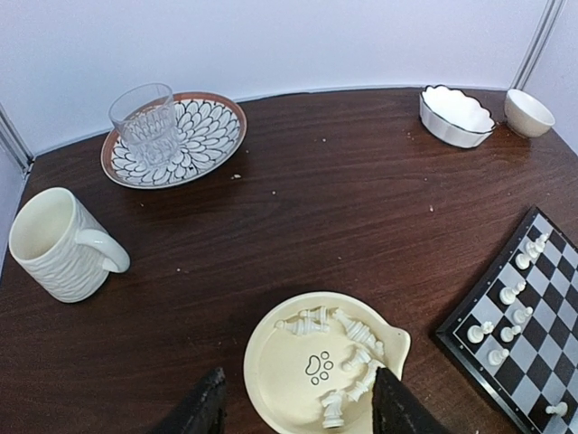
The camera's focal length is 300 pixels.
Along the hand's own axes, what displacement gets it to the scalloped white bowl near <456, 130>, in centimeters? right 24.0 cm, then up 5.1 cm, then forward 37.1 cm
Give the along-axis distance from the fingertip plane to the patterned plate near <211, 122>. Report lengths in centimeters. about 38.6 cm
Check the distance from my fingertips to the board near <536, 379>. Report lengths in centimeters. about 30.0 cm
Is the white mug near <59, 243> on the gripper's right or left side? left
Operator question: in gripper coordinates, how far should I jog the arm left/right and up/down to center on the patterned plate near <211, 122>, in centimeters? left 13.2 cm, then up 5.2 cm
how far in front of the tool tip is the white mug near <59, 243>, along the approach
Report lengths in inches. about 5.0 in
